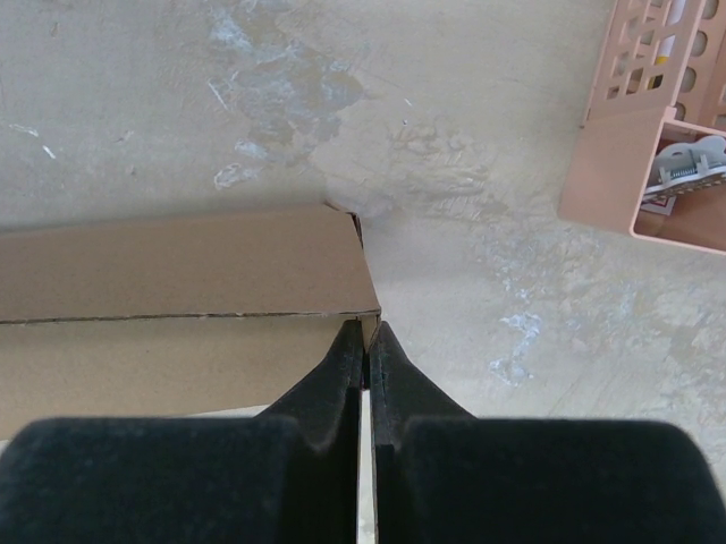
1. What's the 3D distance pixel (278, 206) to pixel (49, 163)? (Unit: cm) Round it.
Around 15 cm, point to point.
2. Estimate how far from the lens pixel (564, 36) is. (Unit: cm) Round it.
Its depth is about 33 cm.
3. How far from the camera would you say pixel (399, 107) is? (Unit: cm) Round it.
Roughly 33 cm.
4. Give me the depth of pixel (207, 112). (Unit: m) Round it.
I'd estimate 0.32 m.
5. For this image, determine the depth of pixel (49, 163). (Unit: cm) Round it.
Roughly 32 cm.
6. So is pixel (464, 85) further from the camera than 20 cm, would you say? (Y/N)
Y.
